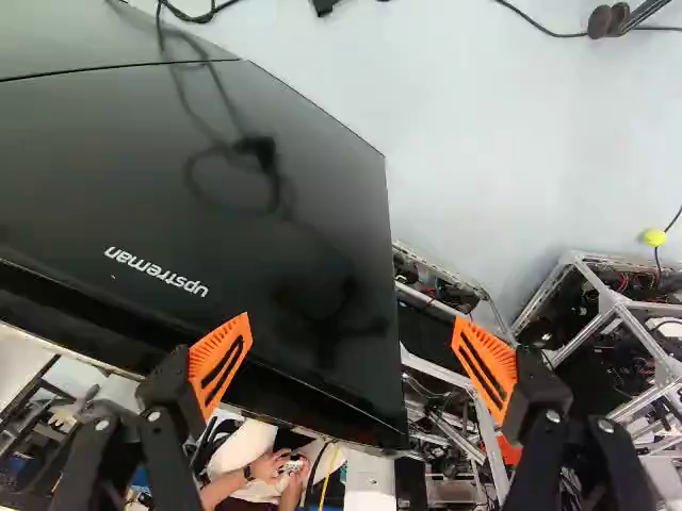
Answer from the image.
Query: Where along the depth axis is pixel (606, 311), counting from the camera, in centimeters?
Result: 76.2
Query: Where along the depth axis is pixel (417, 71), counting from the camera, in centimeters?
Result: 69.7
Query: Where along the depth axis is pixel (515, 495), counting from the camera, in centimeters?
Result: 7.8
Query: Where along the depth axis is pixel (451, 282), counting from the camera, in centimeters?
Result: 104.7
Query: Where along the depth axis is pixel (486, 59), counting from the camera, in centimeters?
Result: 66.7
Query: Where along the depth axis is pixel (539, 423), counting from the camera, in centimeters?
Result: 10.0
